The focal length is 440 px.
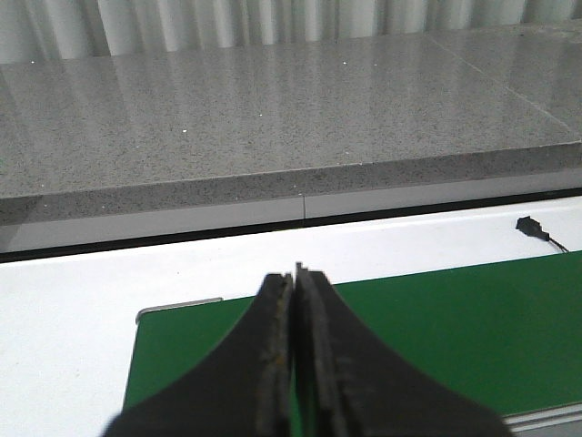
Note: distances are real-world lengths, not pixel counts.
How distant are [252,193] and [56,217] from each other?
0.821ft

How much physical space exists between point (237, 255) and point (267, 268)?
0.05 metres

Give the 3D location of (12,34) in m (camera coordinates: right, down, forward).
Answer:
(-0.636, -0.373, 1.022)

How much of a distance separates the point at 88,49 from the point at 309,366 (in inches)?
45.61

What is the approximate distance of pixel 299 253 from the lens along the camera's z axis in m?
0.58

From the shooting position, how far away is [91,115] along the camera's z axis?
757 mm

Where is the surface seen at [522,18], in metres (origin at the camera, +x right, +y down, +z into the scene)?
(0.585, -0.455, 1.141)

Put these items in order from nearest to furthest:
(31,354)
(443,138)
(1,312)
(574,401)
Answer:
(574,401) < (31,354) < (1,312) < (443,138)

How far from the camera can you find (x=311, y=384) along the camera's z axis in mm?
88

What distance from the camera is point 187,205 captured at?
58.4 centimetres

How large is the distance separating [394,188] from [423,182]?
1.56 inches

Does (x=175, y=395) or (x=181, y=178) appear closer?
(x=175, y=395)

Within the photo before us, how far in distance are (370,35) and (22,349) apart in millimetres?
972

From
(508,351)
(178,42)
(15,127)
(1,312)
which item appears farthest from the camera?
(178,42)

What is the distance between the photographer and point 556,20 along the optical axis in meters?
1.15

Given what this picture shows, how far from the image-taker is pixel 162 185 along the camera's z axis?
0.56m

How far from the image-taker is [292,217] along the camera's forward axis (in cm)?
62.4

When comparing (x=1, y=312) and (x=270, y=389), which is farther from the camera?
(x=1, y=312)

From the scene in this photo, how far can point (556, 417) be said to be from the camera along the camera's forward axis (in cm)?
31.0

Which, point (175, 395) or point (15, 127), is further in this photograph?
point (15, 127)

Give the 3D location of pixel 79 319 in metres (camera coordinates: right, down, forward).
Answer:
(-0.238, 0.135, 0.505)

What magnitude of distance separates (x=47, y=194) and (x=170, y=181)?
0.15 metres

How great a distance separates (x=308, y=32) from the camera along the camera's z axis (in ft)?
3.54
